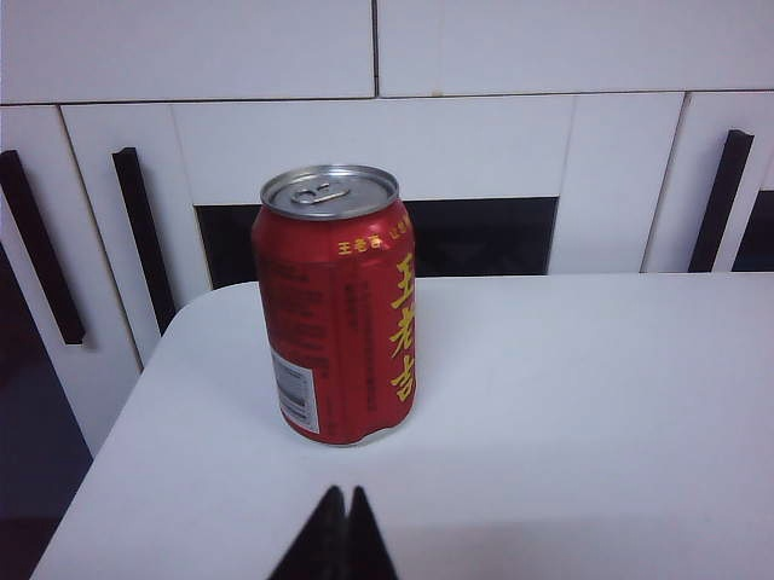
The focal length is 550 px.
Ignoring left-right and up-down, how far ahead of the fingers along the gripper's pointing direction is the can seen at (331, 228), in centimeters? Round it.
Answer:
Approx. 11 cm
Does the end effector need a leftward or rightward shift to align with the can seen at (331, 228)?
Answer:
Left
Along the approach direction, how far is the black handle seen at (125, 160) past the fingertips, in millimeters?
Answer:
Approx. 275 mm
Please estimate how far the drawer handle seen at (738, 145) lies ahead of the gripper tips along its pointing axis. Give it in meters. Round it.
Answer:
Approx. 0.30 m
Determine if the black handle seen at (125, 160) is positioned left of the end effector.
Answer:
Yes
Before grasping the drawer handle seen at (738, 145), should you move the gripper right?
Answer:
Yes
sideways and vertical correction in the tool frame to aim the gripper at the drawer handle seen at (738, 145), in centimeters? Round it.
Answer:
Right by 23 cm, down by 3 cm
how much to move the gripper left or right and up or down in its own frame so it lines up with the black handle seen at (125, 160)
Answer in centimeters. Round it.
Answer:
Left by 17 cm, down by 3 cm
